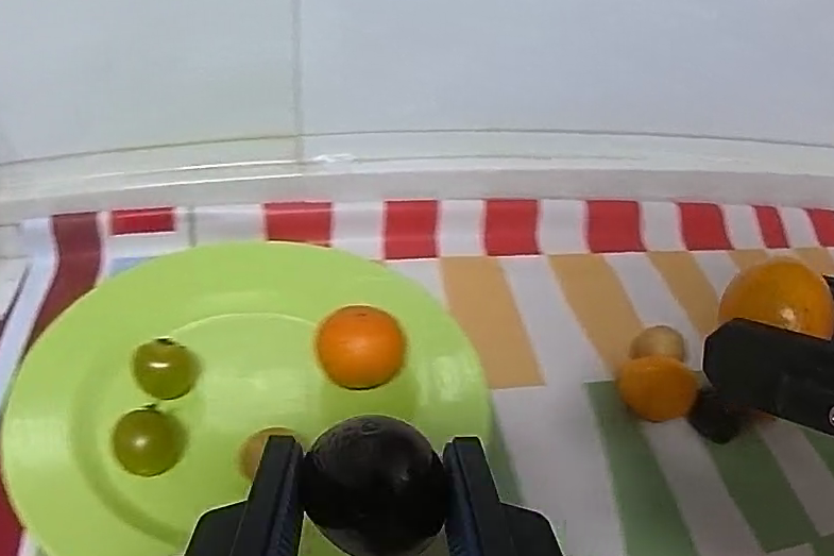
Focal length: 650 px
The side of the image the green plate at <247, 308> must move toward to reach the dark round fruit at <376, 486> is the right.
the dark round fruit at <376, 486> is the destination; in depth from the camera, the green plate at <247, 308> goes closer
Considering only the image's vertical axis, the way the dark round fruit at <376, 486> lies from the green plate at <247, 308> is down.
